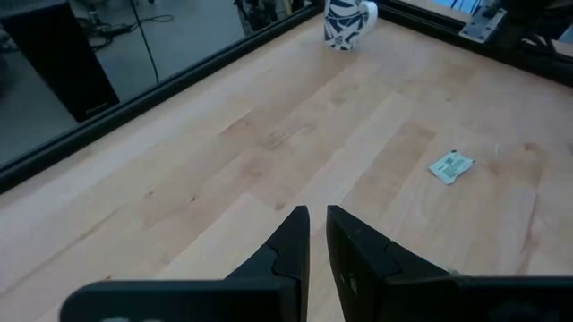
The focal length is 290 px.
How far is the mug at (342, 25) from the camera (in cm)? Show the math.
Physical size ≈ 8.9 cm
Edges: (324, 25), (373, 25)
Size in pixels = 373 - 324 = 49 px
Distance = focal length × physical size / size in pixels = 290 × 8.9 / 49 = 52.7 cm
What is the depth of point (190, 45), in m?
2.184
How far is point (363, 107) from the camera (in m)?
0.454
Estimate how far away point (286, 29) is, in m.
0.594
